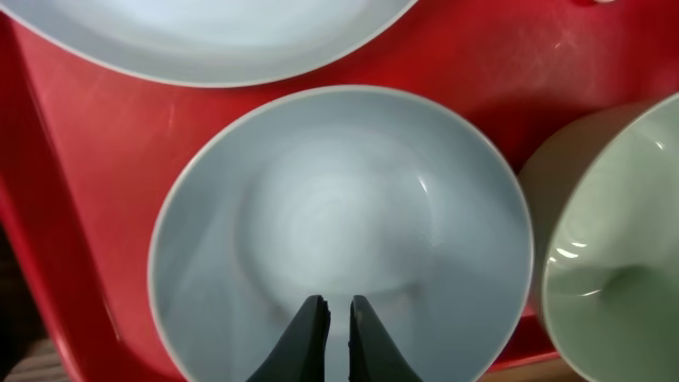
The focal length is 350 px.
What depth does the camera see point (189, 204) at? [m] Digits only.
0.11
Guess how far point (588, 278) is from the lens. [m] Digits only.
0.17
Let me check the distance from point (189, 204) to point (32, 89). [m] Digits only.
0.08
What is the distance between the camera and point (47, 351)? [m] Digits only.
0.15
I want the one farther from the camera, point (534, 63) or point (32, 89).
point (534, 63)
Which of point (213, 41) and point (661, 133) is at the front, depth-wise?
point (213, 41)
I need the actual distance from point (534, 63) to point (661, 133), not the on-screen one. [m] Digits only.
0.06
